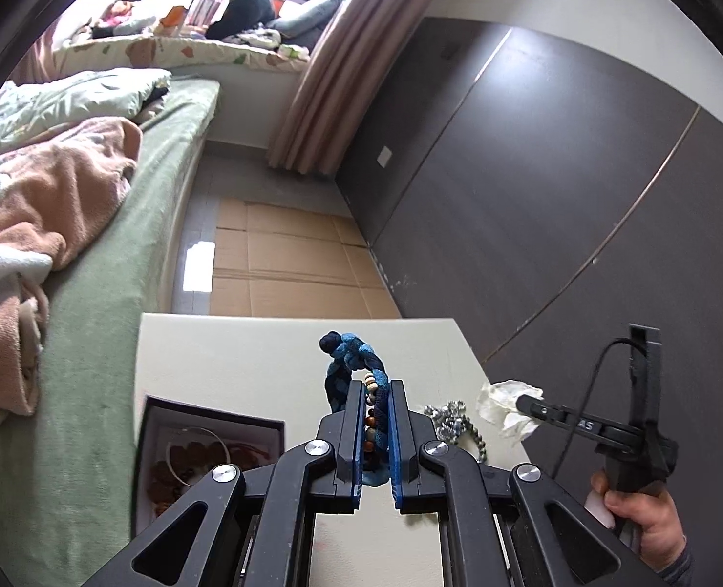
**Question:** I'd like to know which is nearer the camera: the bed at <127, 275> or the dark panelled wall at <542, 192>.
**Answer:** The bed is nearer the lens.

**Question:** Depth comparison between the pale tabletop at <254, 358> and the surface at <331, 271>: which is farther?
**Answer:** The surface at <331, 271> is the farther one.

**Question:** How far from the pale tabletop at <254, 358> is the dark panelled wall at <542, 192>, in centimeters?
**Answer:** About 77.8 cm, straight-line.

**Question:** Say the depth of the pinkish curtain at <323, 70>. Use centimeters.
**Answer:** It's about 114.4 cm away.

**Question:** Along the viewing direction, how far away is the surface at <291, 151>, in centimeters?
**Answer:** I'd say 143.2 cm.

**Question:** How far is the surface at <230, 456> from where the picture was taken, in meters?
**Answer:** 0.193 m from the camera.

